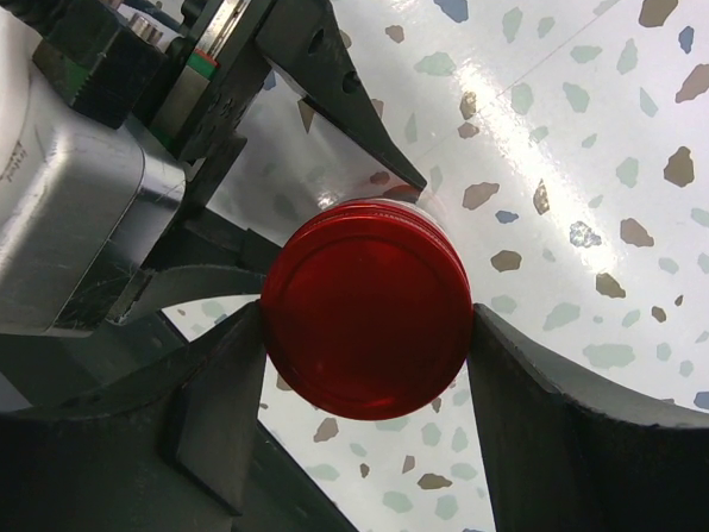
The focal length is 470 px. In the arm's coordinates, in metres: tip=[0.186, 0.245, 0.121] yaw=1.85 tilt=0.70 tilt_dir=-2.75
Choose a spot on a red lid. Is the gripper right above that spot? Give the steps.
Red lid: pixel (368, 305)
Going straight down, the gripper lands at: (366, 314)
Offset right in the picture ≈ 0.002 m
Offset up in the picture ≈ 0.009 m
Picture right, in the arm's axes = (cos(yaw), sin(yaw)) = (cos(1.85), sin(1.85)) = (-0.276, 0.961)
Picture up, in the arm's axes = (-sin(yaw), cos(yaw)) = (-0.961, -0.276)
Move = offset right * picture right + offset up * picture up = 0.002 * (-0.276, 0.961) + 0.009 * (-0.961, -0.276) = (-0.009, -0.001) m
New position = tip + move = (0.186, 0.245) + (-0.009, -0.001) = (0.177, 0.244) m
Distance to move = sqrt((-0.009)^2 + (-0.001)^2) = 0.009 m
Lined up (within 0.02 m)? 0.009 < 0.02, so yes
